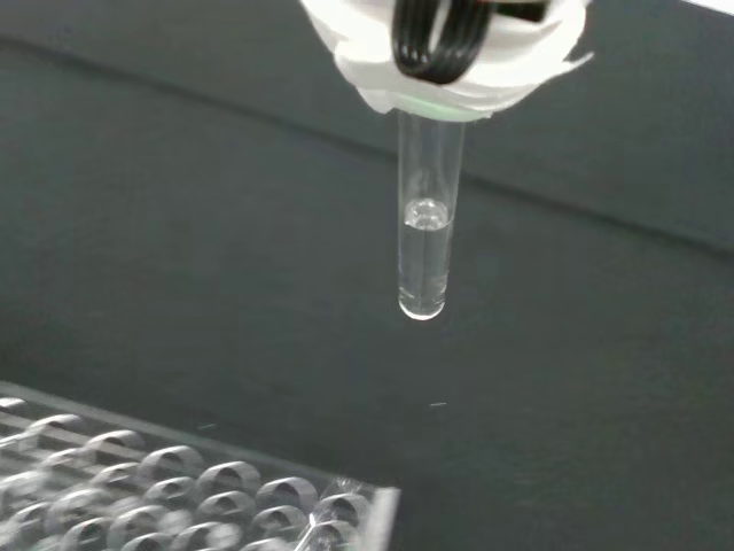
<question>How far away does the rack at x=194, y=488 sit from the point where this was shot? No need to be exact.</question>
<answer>approximately 35 centimetres</answer>
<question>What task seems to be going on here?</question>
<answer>A tube of liquid seems to be being moved to or from a clear rack.</answer>
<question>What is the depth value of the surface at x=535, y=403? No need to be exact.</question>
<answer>approximately 42 centimetres</answer>
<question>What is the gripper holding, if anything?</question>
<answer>It is holding a clear tube with some clear liquid in it.</answer>
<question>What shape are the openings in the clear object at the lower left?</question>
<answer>The openings are round.</answer>
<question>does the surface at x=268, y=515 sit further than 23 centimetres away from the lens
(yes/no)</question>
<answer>yes</answer>
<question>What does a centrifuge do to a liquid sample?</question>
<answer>It spins the sample quickly so that denser parts separate from lighter ones.</answer>
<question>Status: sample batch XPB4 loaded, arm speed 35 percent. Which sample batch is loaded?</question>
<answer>Batch XPB4</answer>
